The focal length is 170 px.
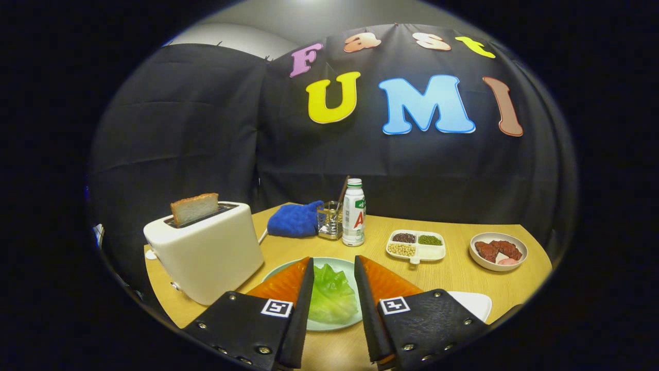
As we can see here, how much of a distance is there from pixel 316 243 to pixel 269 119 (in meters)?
0.914

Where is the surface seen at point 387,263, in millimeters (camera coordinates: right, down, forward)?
(125, 194, 354)

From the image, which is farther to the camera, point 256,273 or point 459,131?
point 459,131

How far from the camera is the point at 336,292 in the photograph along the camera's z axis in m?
0.237

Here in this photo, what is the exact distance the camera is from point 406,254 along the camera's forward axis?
357 mm

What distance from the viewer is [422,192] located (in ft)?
1.832

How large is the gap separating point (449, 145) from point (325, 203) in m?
0.491

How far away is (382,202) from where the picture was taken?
64.9cm

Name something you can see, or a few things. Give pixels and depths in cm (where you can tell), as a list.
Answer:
- pale green plate (329, 323)
- white toaster (205, 257): 18.6 cm
- white bottle (353, 214): 42.6 cm
- white tray (470, 304)
- blue mitt (294, 219): 51.9 cm
- small glass jar (330, 220)

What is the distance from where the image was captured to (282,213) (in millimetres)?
556

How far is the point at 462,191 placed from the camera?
0.476 meters

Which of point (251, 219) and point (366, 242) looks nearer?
point (251, 219)

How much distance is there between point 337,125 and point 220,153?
70.4cm

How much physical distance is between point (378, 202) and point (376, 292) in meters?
0.597

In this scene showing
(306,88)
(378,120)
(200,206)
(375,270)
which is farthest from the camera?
(306,88)

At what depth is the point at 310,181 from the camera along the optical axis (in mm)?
833

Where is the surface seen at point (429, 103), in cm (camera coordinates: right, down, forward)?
(34.6, -37.0, 46.1)

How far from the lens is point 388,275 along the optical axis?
0.101 m
